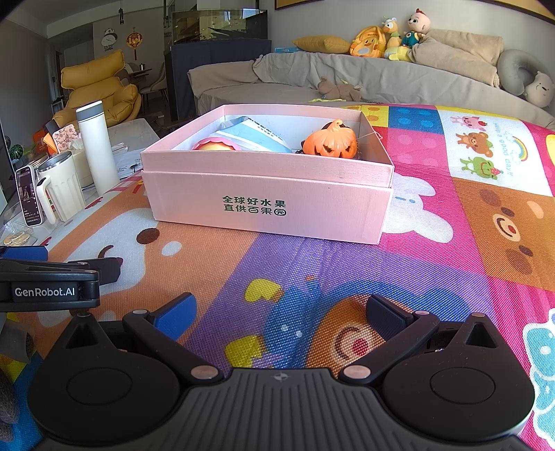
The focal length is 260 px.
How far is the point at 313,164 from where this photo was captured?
16.5cm

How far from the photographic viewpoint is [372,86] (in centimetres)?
120.0

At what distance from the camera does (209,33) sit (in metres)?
1.82

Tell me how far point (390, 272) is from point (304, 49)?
194.2 centimetres

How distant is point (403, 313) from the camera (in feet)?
0.30

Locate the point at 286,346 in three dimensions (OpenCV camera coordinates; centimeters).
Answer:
(0.3, 6.1, 13.3)

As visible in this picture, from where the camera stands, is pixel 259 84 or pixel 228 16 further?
pixel 228 16

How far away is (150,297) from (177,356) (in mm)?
115

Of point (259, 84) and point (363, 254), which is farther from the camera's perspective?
point (259, 84)

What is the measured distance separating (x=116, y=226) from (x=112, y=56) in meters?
2.44

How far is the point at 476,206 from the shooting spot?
0.25m

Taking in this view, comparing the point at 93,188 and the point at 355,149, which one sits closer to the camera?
the point at 355,149

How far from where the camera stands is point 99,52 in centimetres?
335.5

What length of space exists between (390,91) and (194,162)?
4.370ft

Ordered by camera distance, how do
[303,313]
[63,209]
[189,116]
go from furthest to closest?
1. [189,116]
2. [63,209]
3. [303,313]

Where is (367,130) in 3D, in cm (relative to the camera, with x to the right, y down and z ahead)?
(9.5, -11.4, 25.5)

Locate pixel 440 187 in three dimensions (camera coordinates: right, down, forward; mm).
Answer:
(206, -61, 285)

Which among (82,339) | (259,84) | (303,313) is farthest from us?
(259,84)

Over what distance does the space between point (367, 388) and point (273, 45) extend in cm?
273.0

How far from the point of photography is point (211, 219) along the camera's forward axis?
20.9 cm

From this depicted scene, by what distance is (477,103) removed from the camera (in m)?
0.76

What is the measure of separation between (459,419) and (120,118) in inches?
79.81

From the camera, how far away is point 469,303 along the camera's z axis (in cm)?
14.7
